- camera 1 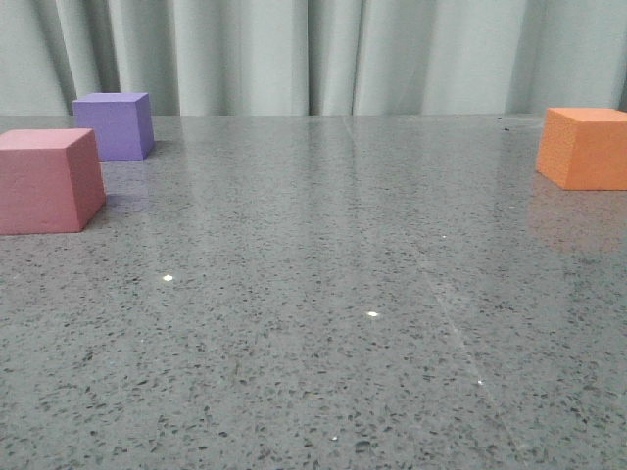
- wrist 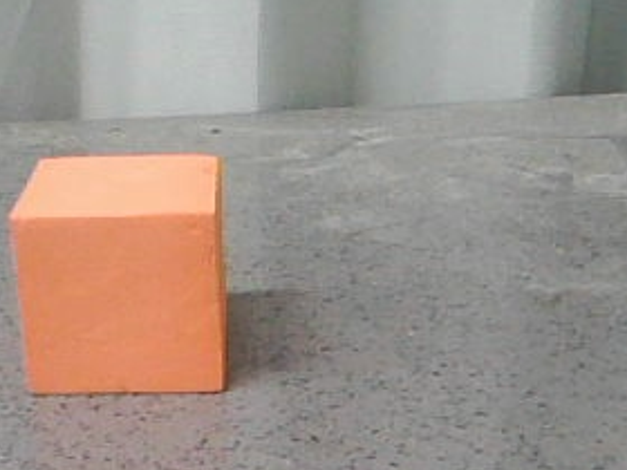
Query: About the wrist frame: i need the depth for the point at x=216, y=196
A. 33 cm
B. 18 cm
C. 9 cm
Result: A
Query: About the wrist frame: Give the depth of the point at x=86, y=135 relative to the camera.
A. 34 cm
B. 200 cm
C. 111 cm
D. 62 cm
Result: D
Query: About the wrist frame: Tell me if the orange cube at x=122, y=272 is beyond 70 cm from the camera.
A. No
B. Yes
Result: A
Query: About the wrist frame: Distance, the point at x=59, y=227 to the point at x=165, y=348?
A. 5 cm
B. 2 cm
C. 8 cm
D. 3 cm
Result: A
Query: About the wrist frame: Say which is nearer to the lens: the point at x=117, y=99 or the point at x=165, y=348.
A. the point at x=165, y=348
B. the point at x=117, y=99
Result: A
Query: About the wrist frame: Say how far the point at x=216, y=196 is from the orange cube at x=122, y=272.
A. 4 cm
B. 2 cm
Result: A
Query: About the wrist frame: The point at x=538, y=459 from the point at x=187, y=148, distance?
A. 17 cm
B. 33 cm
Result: B
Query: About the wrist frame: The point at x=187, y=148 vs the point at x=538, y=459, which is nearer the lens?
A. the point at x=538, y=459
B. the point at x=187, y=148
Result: A
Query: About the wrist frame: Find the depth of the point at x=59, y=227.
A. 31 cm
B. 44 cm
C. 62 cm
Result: A
